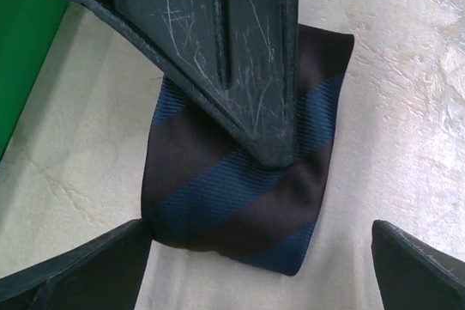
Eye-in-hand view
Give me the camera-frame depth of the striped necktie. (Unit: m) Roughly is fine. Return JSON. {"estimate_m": 0.13}
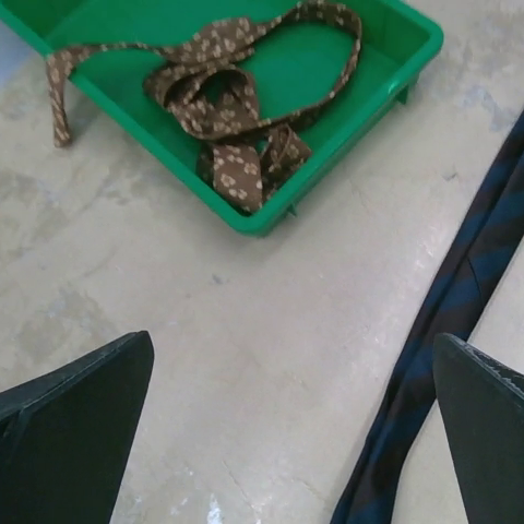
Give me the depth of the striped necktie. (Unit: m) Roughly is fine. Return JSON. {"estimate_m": 0.41}
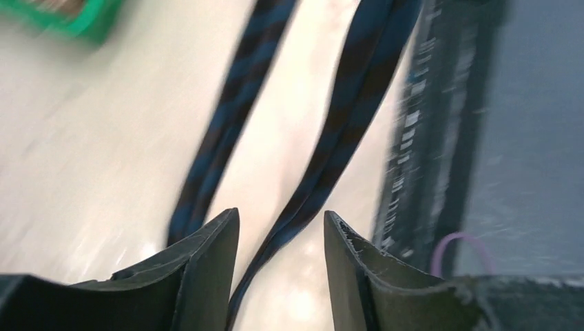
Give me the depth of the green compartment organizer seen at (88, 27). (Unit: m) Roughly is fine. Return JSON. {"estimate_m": 0.27}
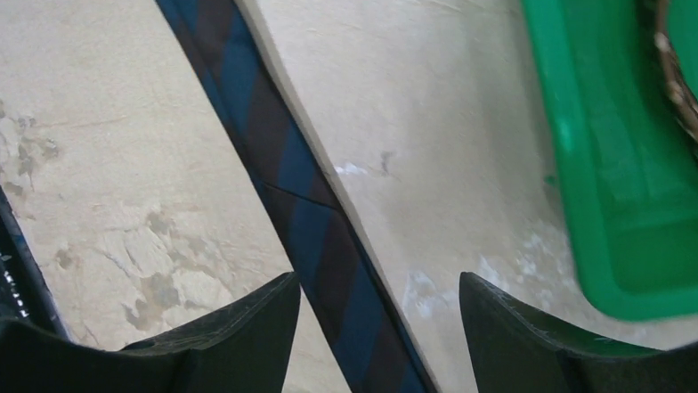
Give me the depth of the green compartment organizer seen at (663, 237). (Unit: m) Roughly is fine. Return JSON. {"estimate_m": 0.17}
